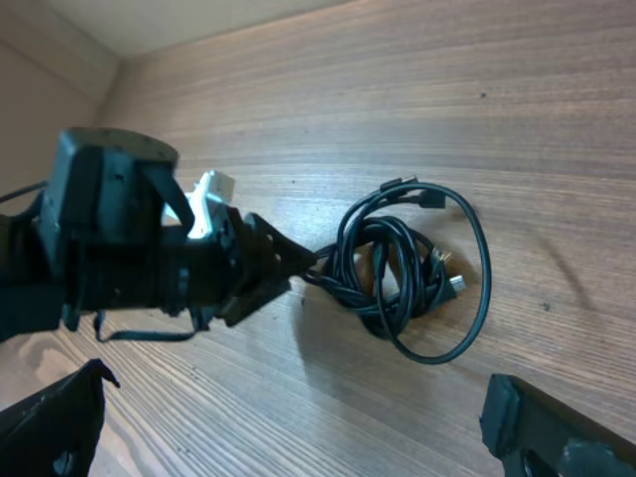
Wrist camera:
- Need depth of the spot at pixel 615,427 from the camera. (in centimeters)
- 27.5 centimeters
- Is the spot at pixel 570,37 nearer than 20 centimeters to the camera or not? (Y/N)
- N
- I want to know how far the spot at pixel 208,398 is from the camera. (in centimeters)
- 47.2 centimeters
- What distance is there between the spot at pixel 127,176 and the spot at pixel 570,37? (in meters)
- 0.378 meters
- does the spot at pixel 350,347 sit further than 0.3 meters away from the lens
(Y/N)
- Y
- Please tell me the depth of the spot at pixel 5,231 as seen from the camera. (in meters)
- 0.251 meters
